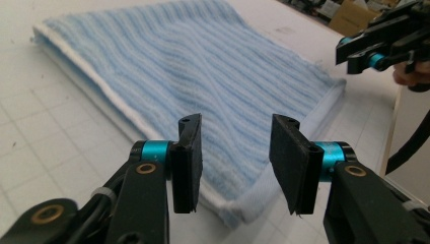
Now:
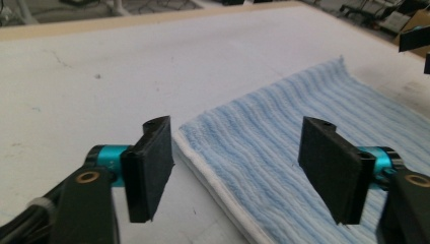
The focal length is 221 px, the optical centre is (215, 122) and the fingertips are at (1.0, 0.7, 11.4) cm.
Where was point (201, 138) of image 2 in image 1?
[79, 39]
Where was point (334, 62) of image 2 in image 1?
[216, 2]
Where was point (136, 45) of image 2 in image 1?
out of view
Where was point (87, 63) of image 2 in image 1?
out of view
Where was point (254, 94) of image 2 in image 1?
[127, 10]
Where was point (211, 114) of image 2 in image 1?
[83, 17]
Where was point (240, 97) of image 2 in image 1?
[112, 9]
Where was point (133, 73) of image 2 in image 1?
out of view
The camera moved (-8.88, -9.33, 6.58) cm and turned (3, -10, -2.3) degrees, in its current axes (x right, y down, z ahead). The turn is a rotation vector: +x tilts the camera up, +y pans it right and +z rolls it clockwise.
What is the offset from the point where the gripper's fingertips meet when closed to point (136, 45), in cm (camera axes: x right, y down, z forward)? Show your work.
Match in image 1: out of view, so can't triangulate
Depth by eye ≈ 26.5 cm
Right of the camera = (x - centre x) * depth / focal length = (136 - 215) * 26.5 / 221 = -9.5 cm
Down from the camera = (y - centre y) * depth / focal length = (45 - 122) * 26.5 / 221 = -9.2 cm
Offset = (right, down, depth) - fingertips = (-9.5, -9.2, 26.5) - (1.0, 0.7, 11.4) = (-10.5, -9.9, 15.1) cm
Would closing now pinch that exact spot? no
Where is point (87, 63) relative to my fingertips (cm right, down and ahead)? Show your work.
Match in image 1: out of view, so can't triangulate
Depth by eye ≈ 22.3 cm
Right of the camera = (x - centre x) * depth / focal length = (87 - 215) * 22.3 / 221 = -12.9 cm
Down from the camera = (y - centre y) * depth / focal length = (63 - 122) * 22.3 / 221 = -6.0 cm
Offset = (right, down, depth) - fingertips = (-12.9, -6.0, 22.3) - (1.0, 0.7, 11.4) = (-13.9, -6.7, 10.9) cm
Would closing now pinch that exact spot? no
